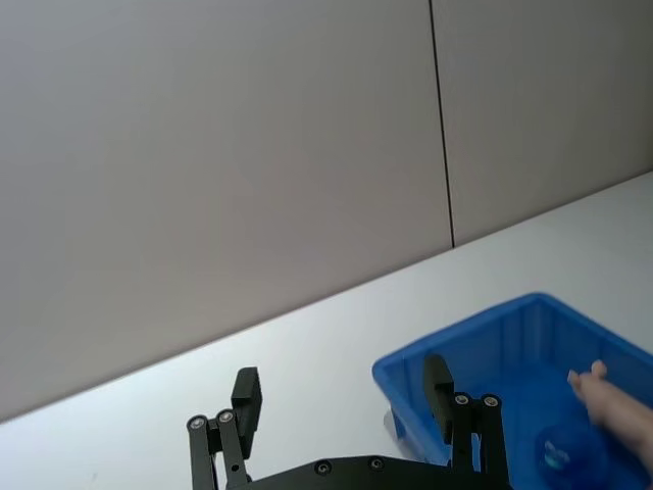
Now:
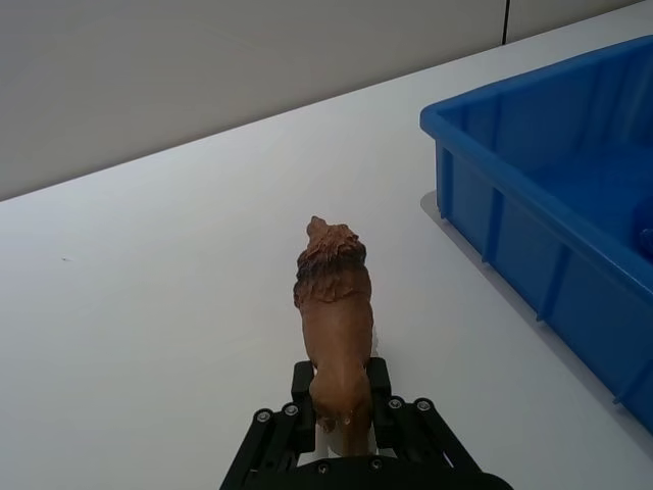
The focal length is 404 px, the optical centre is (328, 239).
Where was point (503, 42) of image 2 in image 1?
[453, 245]
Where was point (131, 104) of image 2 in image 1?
[156, 322]
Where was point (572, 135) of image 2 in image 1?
[493, 362]
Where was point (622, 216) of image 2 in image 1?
[532, 439]
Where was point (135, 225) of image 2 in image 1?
[155, 438]
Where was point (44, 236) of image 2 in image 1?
[78, 449]
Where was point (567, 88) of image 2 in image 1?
[479, 336]
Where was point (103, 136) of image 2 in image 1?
[131, 347]
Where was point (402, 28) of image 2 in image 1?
[370, 246]
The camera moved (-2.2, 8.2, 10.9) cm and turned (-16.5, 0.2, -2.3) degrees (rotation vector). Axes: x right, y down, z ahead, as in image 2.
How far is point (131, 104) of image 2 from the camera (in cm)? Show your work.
In image 1: (156, 322)
Lens distortion: small
Corrected for the turn = (156, 322) rotated by (16.5, -0.2, 2.3) degrees = (156, 198)
Shift in y = 198 − 104 = 94 px
Pixels from centre = 198 − 239 = -41 px
Depth = (focal length × move down − pixels from centre × move ahead) ÷ shift = (404 × 8.2 − (-41) × 10.9) ÷ 94 = (3312.8 − (-446.9)) ÷ 94 = 3759.7 ÷ 94 = 40.0 cm
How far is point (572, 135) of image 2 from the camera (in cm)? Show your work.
In image 1: (493, 362)
Lens distortion: small
Corrected for the turn = (493, 362) rotated by (16.5, -0.2, 2.3) degrees = (481, 248)
Shift in y = 248 − 135 = 113 px
Pixels from centre = 248 − 239 = 9 px
Depth = (focal length × move down − pixels from centre × move ahead) ÷ shift = (404 × 8.2 − 9 × 10.9) ÷ 113 = (3312.8 − 98.1) ÷ 113 = 3214.7 ÷ 113 = 28.4 cm
